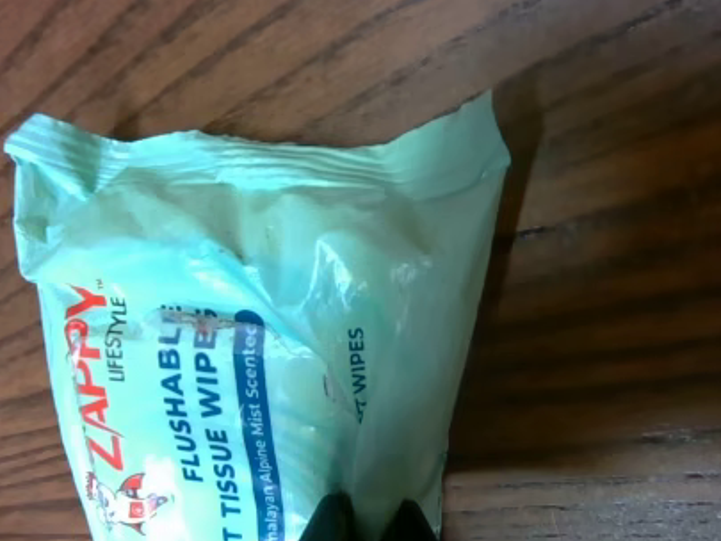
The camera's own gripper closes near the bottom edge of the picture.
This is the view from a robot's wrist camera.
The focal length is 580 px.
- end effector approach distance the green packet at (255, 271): 1.3 cm.
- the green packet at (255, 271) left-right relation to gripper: Left.
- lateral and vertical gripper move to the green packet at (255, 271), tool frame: Left: 1.9 cm, up: 4.0 cm.
